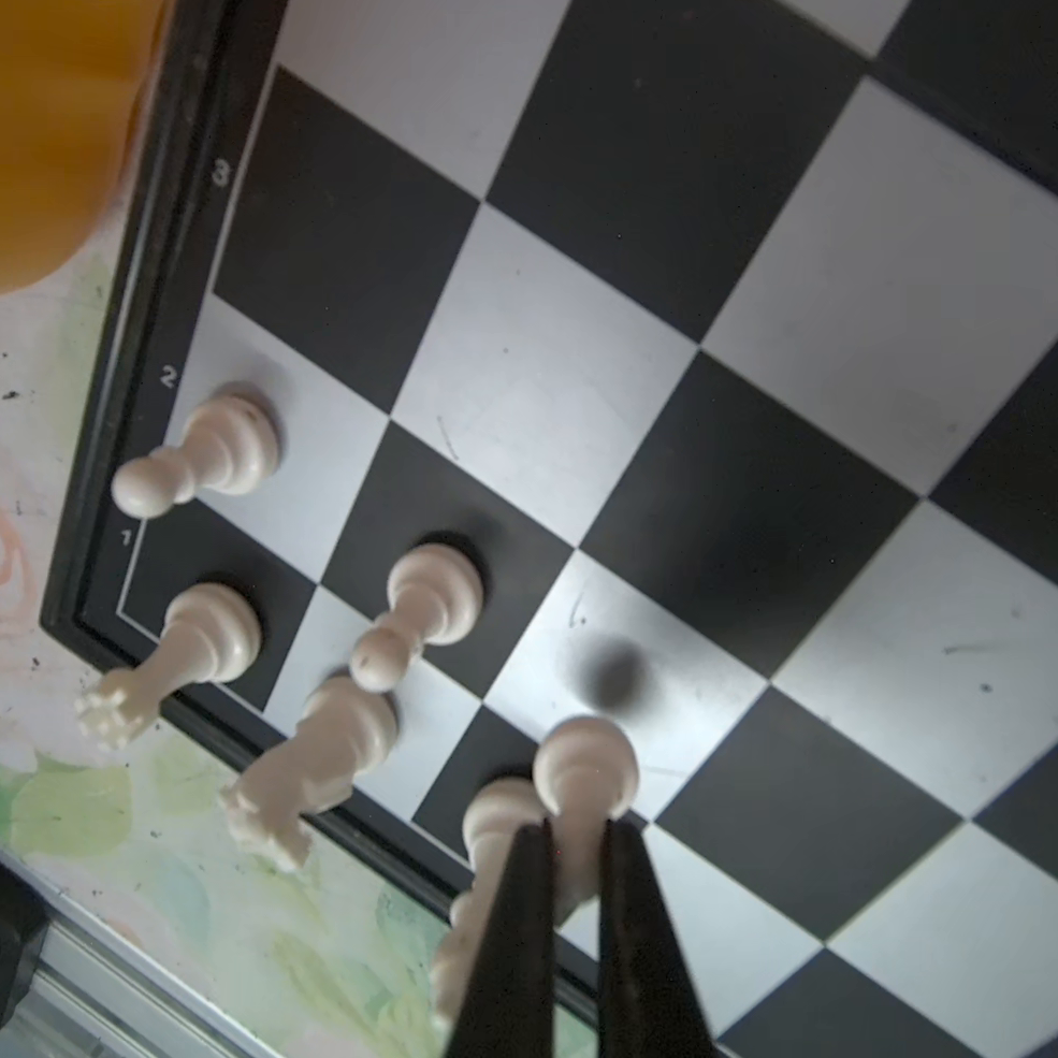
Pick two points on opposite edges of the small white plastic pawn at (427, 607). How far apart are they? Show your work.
Real size ≈ 2.3 cm
Endpoints: (388, 691), (455, 550)
Apparent size = sqrt((455 - 388)^2 + (691 - 550)^2) = 156 px
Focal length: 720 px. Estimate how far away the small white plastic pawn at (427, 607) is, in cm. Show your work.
Depth = focal length * real size / apparent size = 720 * 2.3 / 156 = 10.6 cm
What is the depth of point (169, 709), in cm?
15.0
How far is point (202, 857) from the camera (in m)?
0.199
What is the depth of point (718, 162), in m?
0.092
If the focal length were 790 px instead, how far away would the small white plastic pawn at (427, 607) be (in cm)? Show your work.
Depth = focal length * real size / apparent size = 790 * 2.3 / 156 = 11.6 cm
